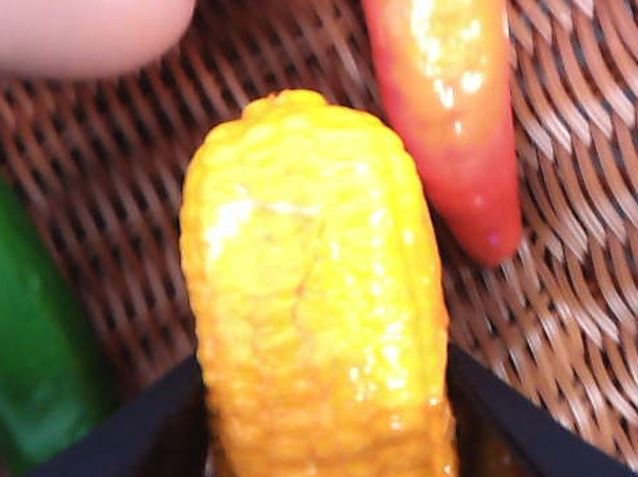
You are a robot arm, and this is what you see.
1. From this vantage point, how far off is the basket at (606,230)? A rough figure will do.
Close to 129 mm.
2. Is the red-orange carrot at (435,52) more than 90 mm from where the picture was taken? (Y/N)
Y.
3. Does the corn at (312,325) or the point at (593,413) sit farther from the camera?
Looks like the point at (593,413).
